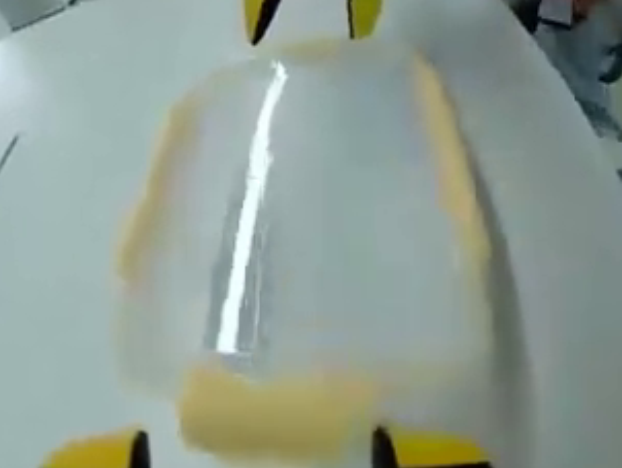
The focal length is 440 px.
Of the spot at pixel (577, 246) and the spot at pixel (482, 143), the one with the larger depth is the spot at pixel (482, 143).
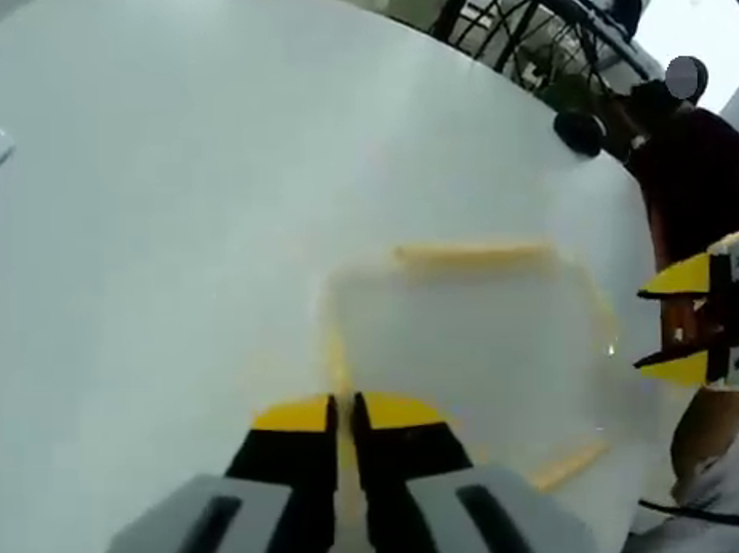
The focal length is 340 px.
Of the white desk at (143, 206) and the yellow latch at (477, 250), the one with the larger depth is the yellow latch.
